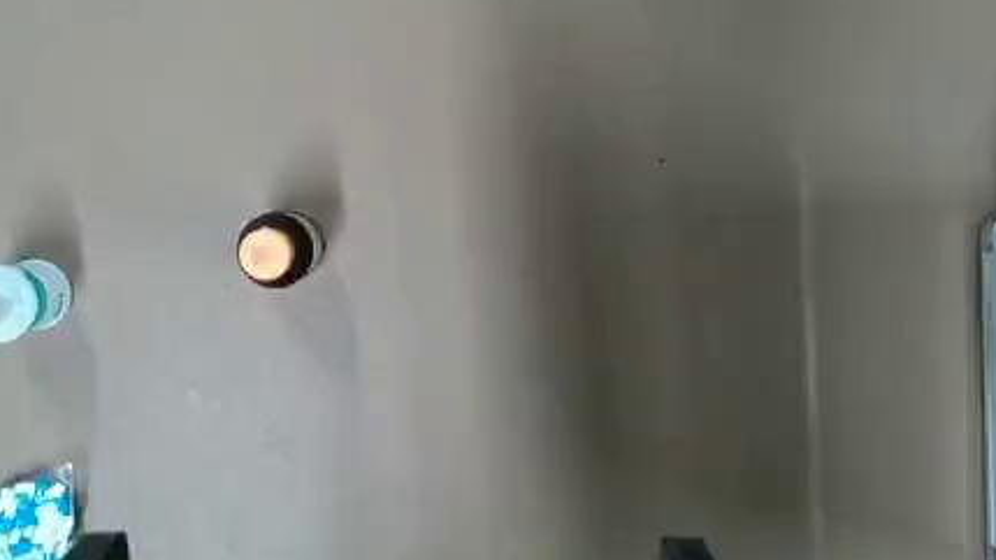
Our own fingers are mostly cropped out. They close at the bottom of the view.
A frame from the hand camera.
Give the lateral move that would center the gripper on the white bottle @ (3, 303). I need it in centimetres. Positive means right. -25.3
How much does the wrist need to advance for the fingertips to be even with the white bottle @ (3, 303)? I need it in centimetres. 35.6
